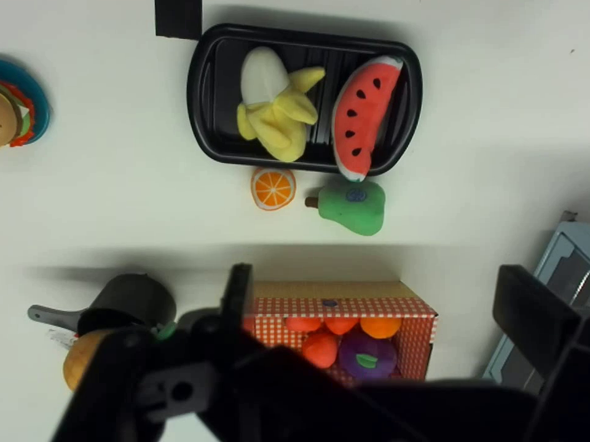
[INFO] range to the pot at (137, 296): 0.59 metres
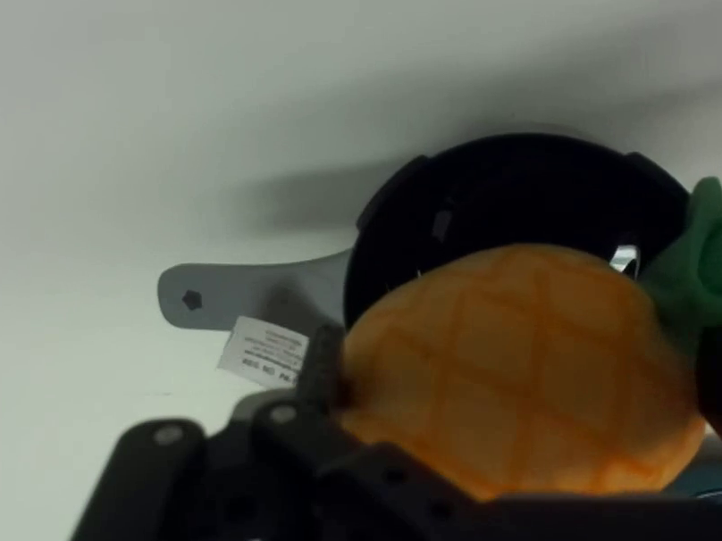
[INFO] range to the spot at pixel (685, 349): 0.15 metres
